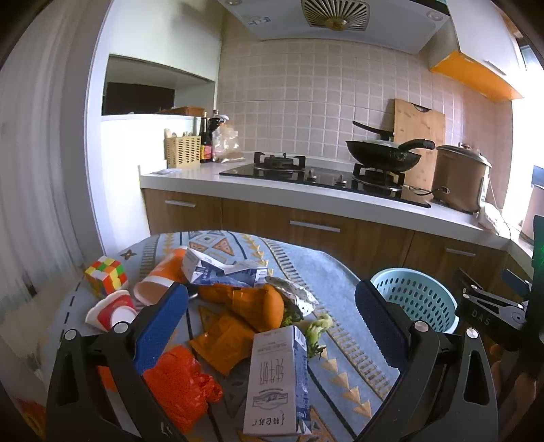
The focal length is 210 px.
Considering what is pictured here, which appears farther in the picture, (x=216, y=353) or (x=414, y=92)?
(x=414, y=92)

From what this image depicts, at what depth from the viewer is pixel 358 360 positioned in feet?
0.742

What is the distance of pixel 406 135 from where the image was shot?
0.815 meters

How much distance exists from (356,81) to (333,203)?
2.592 ft

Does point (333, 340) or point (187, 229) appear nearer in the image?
point (333, 340)

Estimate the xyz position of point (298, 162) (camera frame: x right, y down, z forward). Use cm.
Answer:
(10.7, -26.2, 84.1)

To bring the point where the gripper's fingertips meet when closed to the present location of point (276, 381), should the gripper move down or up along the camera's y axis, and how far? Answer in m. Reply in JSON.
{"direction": "down", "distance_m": 0.120}

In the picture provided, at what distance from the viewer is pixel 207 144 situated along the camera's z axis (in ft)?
3.194

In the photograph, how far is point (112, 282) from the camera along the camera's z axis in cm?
25.3

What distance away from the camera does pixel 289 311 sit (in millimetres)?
278

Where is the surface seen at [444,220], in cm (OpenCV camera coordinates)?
(48.2, -1.3, 43.7)

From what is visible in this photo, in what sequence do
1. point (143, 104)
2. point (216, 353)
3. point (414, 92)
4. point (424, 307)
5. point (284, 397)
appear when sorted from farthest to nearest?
point (143, 104), point (414, 92), point (424, 307), point (216, 353), point (284, 397)

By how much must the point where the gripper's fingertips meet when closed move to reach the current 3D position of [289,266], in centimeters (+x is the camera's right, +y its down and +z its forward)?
(3.5, 4.9, 28.4)

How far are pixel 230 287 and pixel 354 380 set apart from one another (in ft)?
0.691

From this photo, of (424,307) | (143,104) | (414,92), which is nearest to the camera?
(424,307)

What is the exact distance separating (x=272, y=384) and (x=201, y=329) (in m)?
0.140

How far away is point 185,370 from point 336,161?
3.511 feet

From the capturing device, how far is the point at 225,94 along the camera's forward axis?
104.6 cm

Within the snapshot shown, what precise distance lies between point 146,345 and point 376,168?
80.5 cm

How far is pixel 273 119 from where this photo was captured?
1.038 m

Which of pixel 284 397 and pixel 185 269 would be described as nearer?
pixel 284 397

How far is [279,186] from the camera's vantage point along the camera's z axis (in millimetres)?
578

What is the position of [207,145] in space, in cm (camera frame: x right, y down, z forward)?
(-32.9, -40.4, 97.3)

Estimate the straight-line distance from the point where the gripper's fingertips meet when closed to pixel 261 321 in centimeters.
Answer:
14.8

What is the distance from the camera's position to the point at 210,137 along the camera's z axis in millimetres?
980

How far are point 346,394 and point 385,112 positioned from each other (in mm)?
1135

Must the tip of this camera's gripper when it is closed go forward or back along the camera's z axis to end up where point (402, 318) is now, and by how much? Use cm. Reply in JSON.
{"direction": "back", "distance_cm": 6.3}
